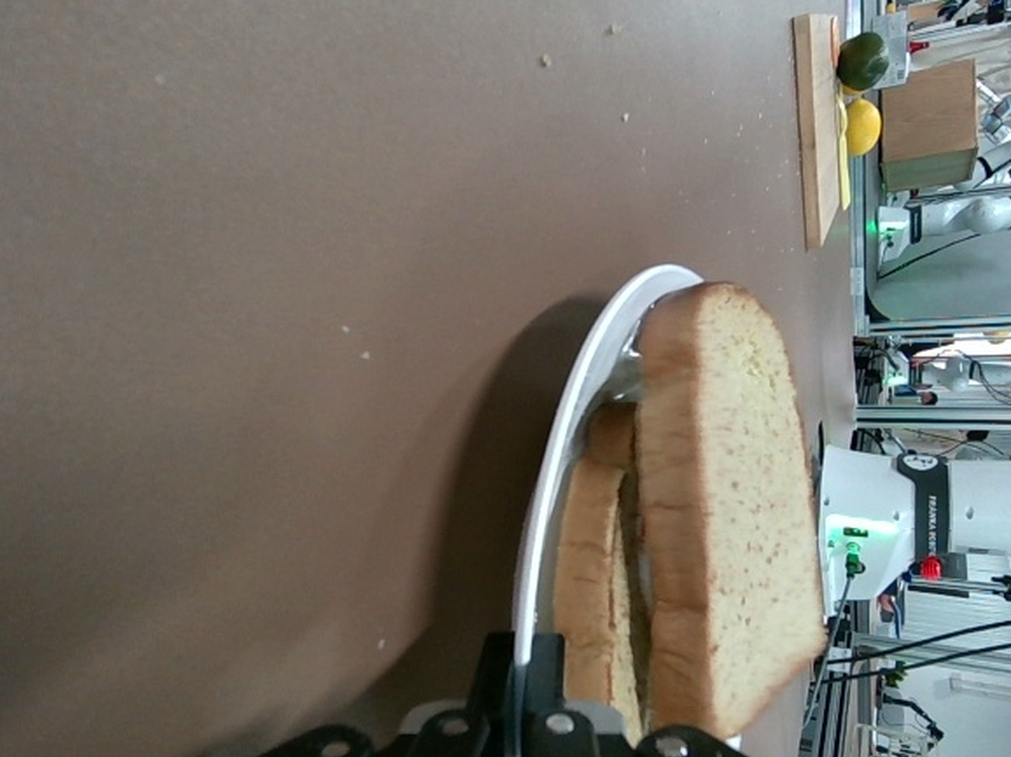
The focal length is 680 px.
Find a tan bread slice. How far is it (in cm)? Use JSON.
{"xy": [728, 518], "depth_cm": 20.6}
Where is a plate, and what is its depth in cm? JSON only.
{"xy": [604, 373], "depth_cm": 20.9}
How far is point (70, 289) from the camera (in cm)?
9.5
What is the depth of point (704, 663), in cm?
18.9
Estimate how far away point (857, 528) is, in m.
0.788
